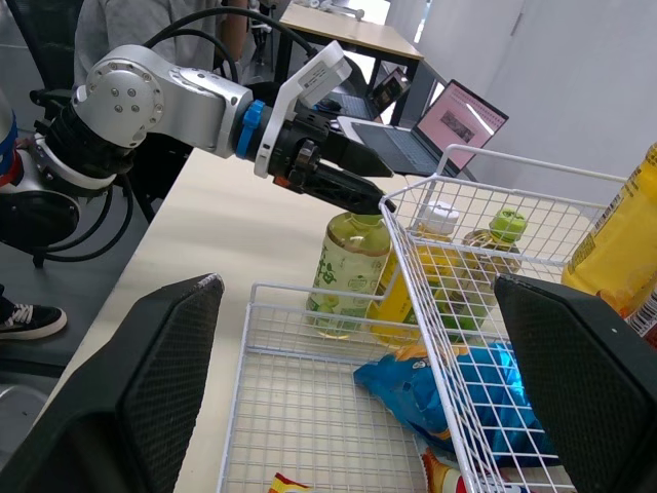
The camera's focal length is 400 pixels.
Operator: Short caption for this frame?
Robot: Robot arm gripping a white wire basket
Operator: Looking at this photo, what's the depth of the pale green bottle at <349, 269>?
Robot: About 34.4 centimeters from the camera.
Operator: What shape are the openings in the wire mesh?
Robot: Small rectangles
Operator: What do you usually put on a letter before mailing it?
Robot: A postage stamp
Operator: What is the depth value of the laptop screen at <462, 118>?
Robot: The depth is 116.0 centimeters.
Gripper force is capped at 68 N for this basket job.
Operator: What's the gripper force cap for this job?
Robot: 68 N
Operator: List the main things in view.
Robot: Robot arm, wire baskets, drink bottles, snack bags, laptops, table
